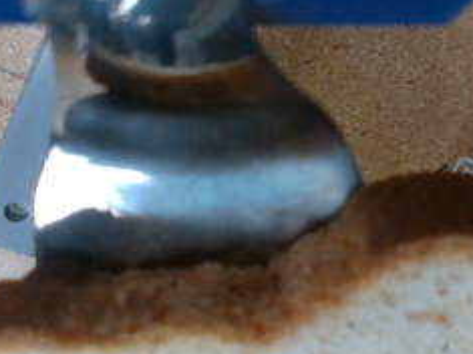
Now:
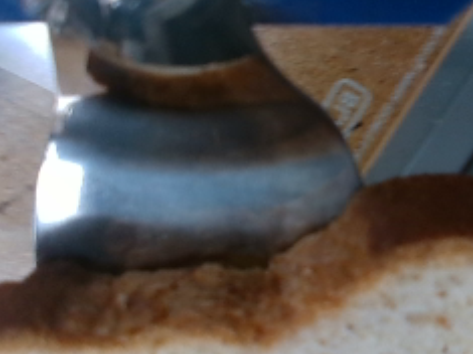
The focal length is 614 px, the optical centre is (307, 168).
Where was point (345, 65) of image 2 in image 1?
[433, 117]
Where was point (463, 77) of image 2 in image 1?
out of view
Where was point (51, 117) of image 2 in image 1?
hidden
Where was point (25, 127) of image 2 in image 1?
hidden
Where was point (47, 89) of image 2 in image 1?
hidden
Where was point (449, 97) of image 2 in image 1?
out of view
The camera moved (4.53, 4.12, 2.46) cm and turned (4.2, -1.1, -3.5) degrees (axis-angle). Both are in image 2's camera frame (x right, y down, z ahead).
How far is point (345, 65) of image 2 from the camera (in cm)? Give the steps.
Same point in image 1: (433, 117)
Lens distortion: small
With the camera's turn undone = (433, 117) rotated by (-4.2, 1.1, 3.5) degrees = (446, 170)
Shift in y = 170 - 65 = 105 px
Pixels from centre = 170 - 168 = 2 px
Depth = (focal length · move down - pixels from centre · move ahead) / shift = (614 · 4.12 - 2 · 2.46) / 105 = (2529.68 - 4.92) / 105 = 2524.76 / 105 = 24.0 cm
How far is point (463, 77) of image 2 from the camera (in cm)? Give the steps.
Same point in image 1: out of view, so can't triangulate
Depth ≈ 17.6 cm
